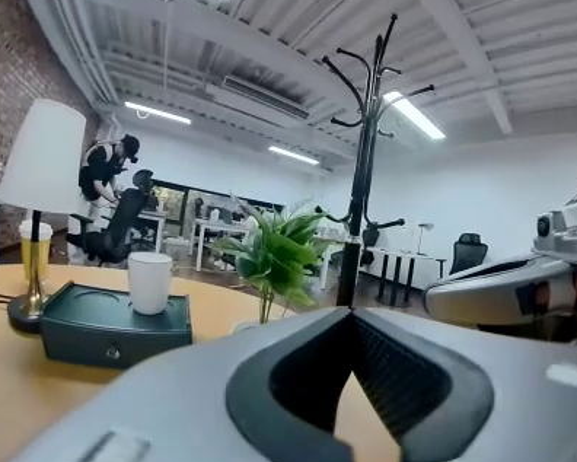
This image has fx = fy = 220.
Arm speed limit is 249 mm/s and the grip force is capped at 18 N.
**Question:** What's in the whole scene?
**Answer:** A light wood-coloured table holds a white-shaded lamp, a yellow and white cup, a dark green box with a white cup on top, and a green plant. A black coat stand rises behind the plant, and part of a robot is visible on the right. In the background, a person in a dark cap leans over near an office chair, with desks and more chairs under a white ceiling with strip lights.

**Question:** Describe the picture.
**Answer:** A gripper camera looks across a table with a lamp, a white cup on a dark green box and a leafy plant, with an office-like room behind.

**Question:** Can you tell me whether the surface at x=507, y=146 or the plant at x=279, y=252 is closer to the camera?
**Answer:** the plant at x=279, y=252

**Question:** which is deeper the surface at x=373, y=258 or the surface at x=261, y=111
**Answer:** the surface at x=373, y=258

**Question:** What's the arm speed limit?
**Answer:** The arm speed limit is 249 mm/s.

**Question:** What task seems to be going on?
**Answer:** A robot gripper seems to be working at a table with household items on it, though it isn't clear what it will do next.

